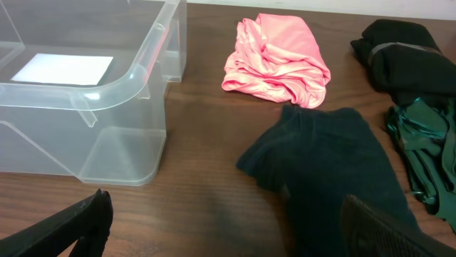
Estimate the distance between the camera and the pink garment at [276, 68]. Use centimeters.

32.2

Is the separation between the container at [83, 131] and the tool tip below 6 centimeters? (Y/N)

N

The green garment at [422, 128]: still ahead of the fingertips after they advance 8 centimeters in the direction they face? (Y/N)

Y

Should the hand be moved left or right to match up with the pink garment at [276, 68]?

right

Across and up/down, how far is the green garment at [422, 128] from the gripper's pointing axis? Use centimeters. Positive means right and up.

21.4, -3.4

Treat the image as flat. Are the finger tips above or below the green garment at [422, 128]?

below

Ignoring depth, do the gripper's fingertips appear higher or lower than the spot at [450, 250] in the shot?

higher

